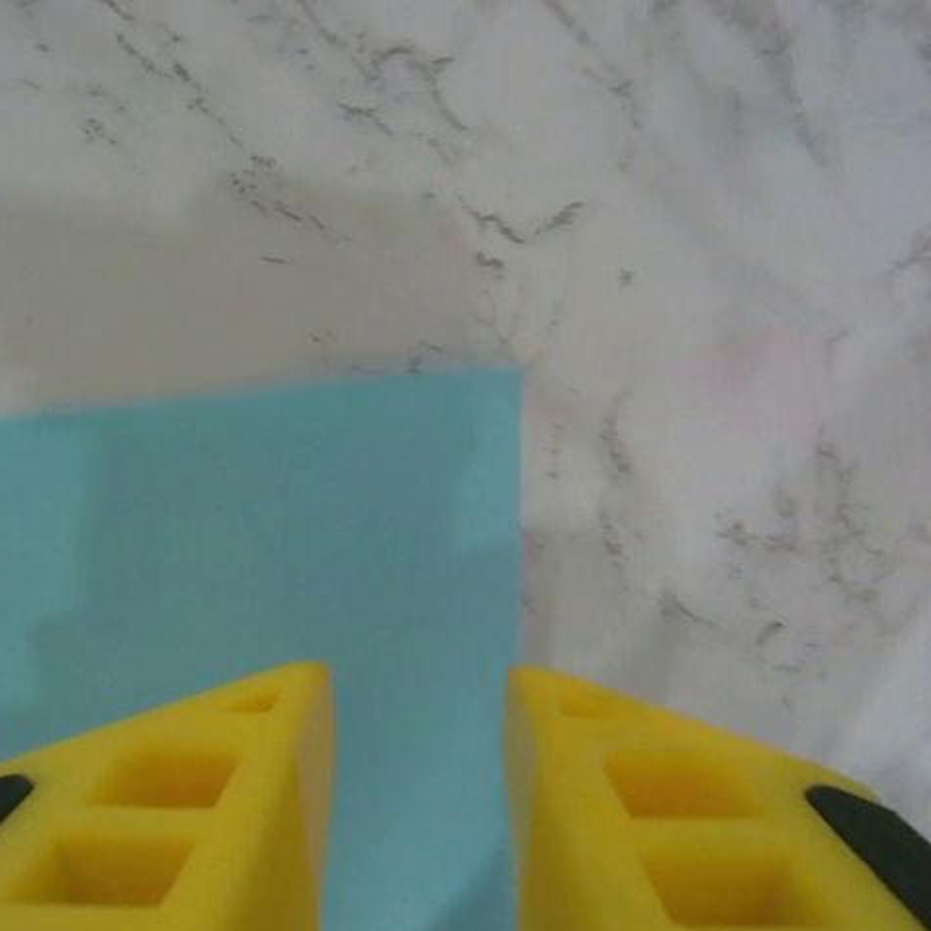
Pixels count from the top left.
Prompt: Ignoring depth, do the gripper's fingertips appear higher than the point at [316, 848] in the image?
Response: Yes.

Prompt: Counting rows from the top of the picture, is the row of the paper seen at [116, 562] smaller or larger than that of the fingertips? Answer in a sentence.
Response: The row number is smaller for the paper seen at [116, 562].

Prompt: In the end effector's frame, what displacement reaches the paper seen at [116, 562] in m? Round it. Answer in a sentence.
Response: The displacement from the fingertips to the paper in the end-effector frame is 0.04 meters left, 0.01 meters up and 0.02 meters forward.

